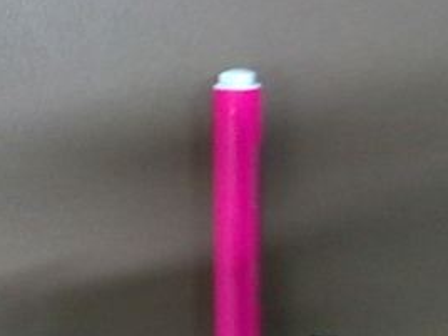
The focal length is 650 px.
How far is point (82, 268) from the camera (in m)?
0.219
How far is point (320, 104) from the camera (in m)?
0.217
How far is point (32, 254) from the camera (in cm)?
21.8
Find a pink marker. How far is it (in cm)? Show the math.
Location: (238, 249)
Endpoints: (213, 263), (259, 263)
Span in the image = 259 - 213 = 46 px
Actual span ~ 1.6 cm
Distance = focal length * actual span / span in the image = 650 * 1.6 / 46 = 22.6 cm
